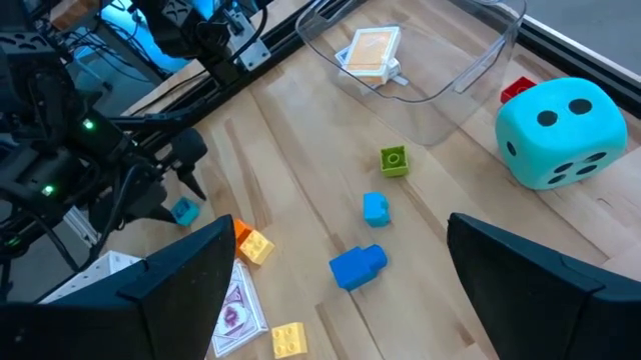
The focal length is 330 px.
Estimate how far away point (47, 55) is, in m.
0.327
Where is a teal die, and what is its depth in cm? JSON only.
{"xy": [557, 132], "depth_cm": 28.4}
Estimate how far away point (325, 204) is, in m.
0.434
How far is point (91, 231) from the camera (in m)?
0.579
